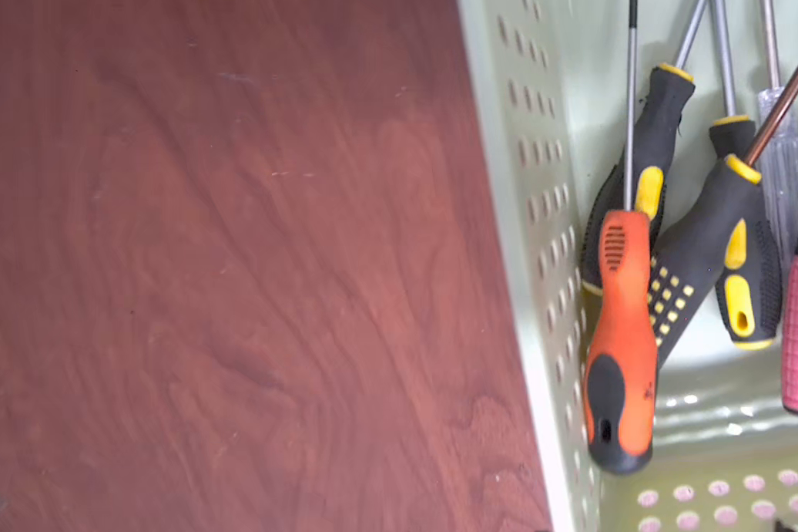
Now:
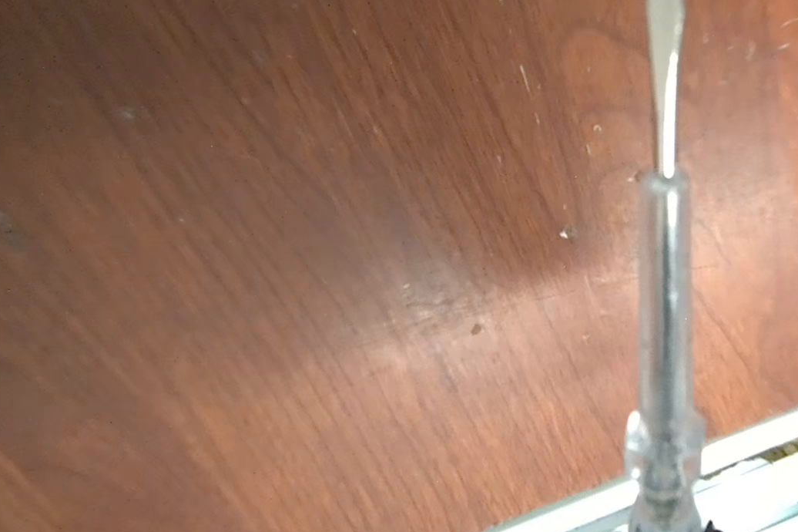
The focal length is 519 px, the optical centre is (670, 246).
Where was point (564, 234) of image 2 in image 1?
out of view
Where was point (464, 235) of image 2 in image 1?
out of view
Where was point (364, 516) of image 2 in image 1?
out of view
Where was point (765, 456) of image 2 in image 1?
out of view
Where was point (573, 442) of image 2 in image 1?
out of view
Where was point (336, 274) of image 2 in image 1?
out of view
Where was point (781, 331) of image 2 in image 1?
out of view
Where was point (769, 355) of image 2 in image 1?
out of view
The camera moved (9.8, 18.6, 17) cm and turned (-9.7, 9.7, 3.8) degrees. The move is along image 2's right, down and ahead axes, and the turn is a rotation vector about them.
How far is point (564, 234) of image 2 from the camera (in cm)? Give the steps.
In image 1: out of view, so can't triangulate
Depth by eye ≈ 15.2 cm
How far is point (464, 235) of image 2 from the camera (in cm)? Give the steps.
In image 1: out of view, so can't triangulate
Depth by eye ≈ 14.6 cm
